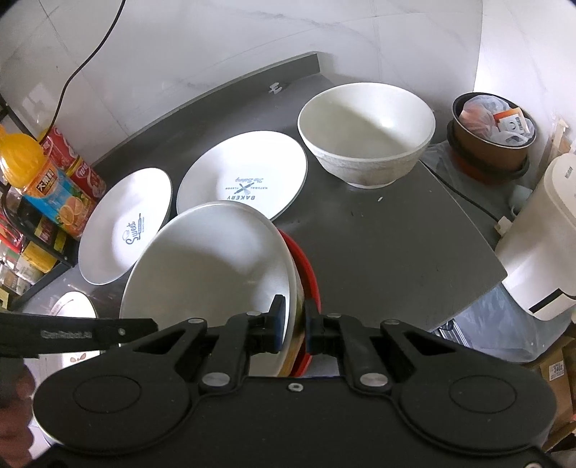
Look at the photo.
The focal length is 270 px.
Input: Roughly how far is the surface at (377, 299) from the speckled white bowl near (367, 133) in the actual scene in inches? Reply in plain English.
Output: They're about 9.1 in apart.
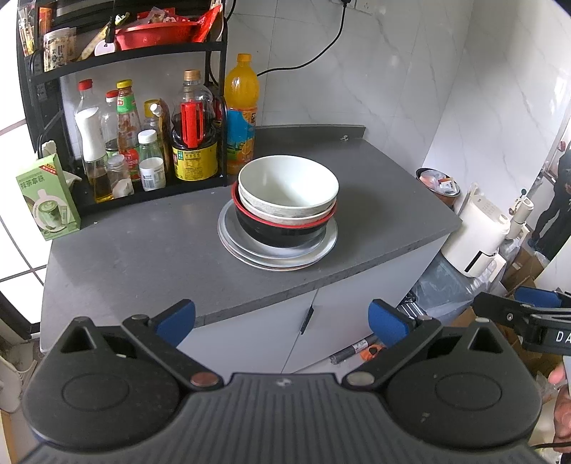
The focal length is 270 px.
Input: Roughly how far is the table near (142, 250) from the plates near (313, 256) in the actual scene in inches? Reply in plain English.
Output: They're about 11.9 in apart.
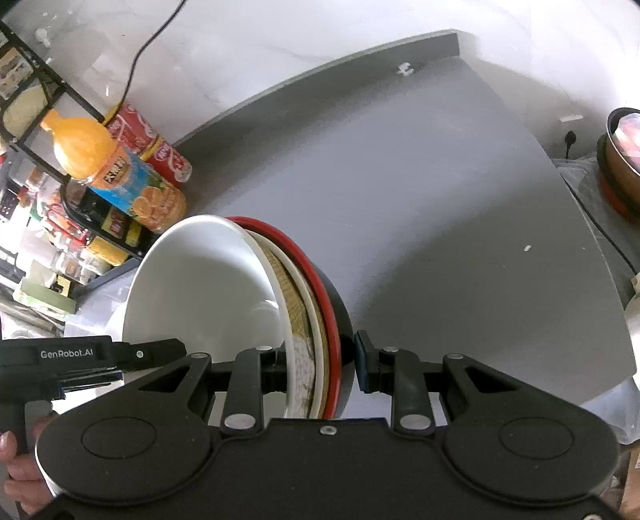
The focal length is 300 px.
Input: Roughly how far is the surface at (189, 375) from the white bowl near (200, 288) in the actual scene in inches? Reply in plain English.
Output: They're about 4.6 in apart.
